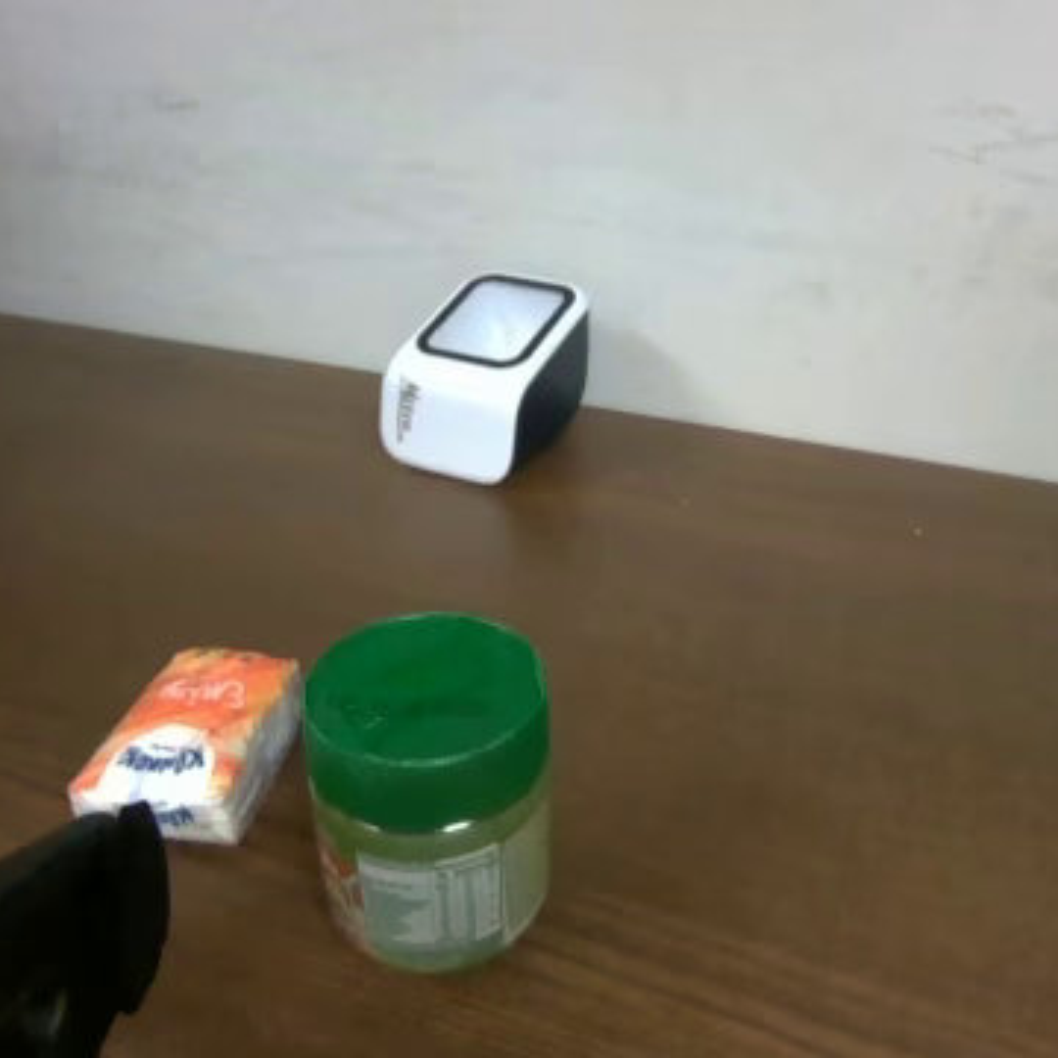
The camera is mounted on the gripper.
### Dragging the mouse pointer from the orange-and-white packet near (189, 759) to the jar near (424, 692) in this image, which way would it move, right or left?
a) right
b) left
a

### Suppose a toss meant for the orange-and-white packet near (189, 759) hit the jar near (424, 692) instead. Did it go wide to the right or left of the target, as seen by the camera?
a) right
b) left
a

